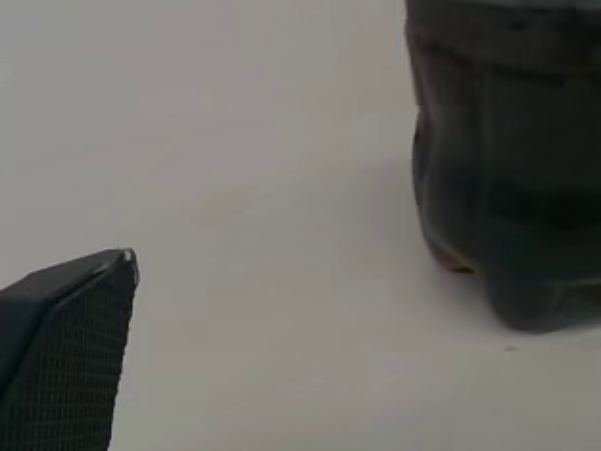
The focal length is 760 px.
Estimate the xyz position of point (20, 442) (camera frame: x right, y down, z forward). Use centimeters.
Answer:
(-2.5, 1.9, 6.8)

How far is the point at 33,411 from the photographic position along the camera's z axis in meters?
0.07

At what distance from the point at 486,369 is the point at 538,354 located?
0.041 ft

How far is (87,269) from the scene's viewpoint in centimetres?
8.9

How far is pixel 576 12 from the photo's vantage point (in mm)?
131

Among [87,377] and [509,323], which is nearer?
[87,377]

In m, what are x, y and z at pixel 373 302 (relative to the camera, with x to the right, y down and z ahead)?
(0.018, 0.019, 0.187)

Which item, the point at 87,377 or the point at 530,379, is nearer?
the point at 87,377

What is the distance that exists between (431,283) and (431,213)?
21mm

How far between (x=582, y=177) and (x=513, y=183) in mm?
14

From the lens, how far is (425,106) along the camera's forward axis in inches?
6.65

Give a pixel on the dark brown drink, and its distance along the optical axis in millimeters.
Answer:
(559, 148), 149 millimeters

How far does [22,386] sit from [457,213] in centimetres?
11.8

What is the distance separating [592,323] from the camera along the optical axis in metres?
0.17

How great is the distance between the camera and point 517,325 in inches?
6.82

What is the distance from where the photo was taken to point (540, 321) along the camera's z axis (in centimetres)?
17.1

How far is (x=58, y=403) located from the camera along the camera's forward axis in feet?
0.25
